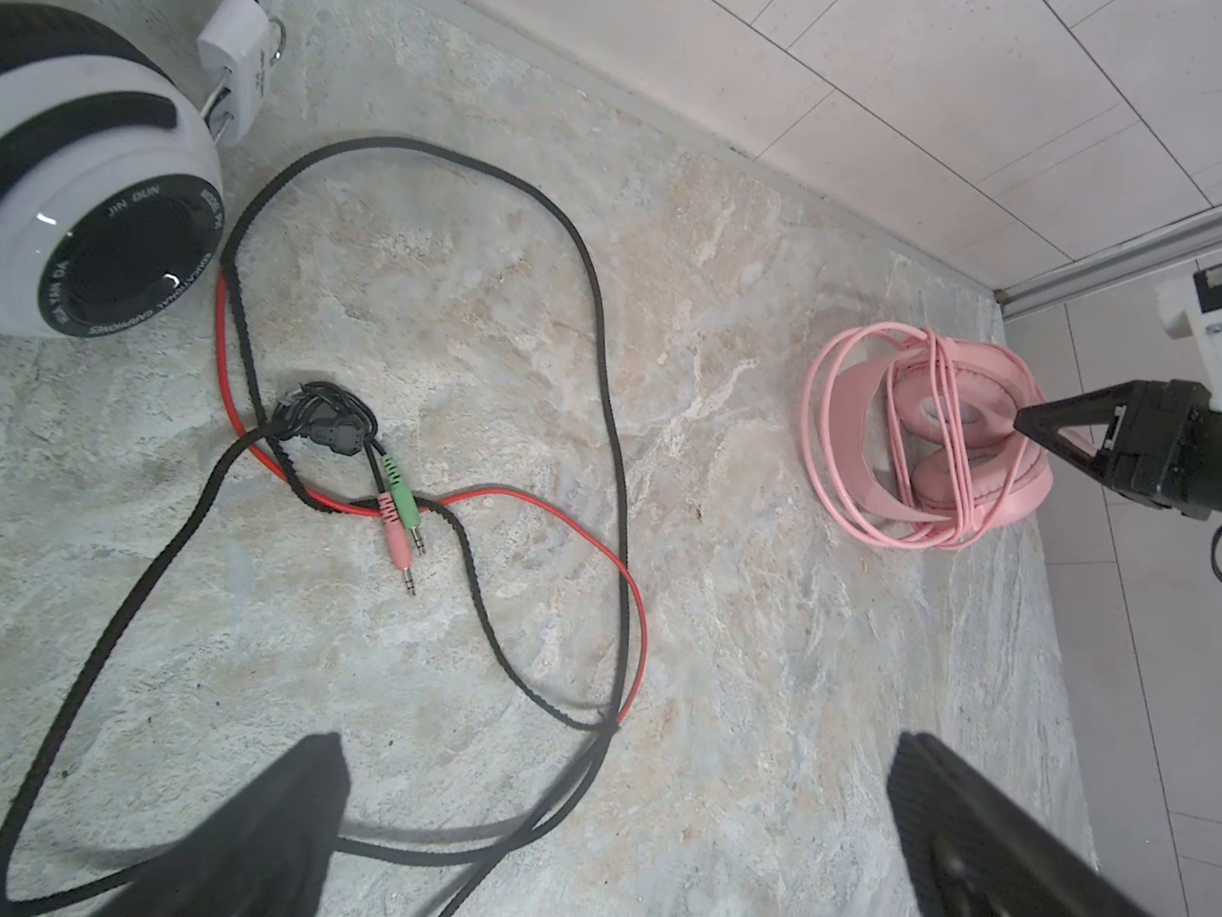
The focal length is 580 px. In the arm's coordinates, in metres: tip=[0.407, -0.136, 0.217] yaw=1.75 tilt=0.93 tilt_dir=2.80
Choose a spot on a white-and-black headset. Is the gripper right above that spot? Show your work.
White-and-black headset: at (16, 179)
Spot straight below the gripper: (349, 678)
Gap right in the image ≈ -0.118 m
Gap up in the image ≈ 0.131 m
Image right, in the arm's axes = (cos(yaw), sin(yaw)) = (cos(1.75), sin(1.75)) = (-0.178, 0.984)
Image up, in the arm's axes = (-sin(yaw), cos(yaw)) = (-0.984, -0.178)
Move = gap right × image right + gap up × image up = -0.118 × (-0.178, 0.984) + 0.131 × (-0.984, -0.178) = (-0.108, -0.139) m
Goal = tip + move = (0.407, -0.136) + (-0.108, -0.139) = (0.299, -0.275) m
Distance to move = √((-0.108)² + (-0.139)²) = 0.176 m
Lined up (within 0.02 m)? 0.176 ≥ 0.02, so no
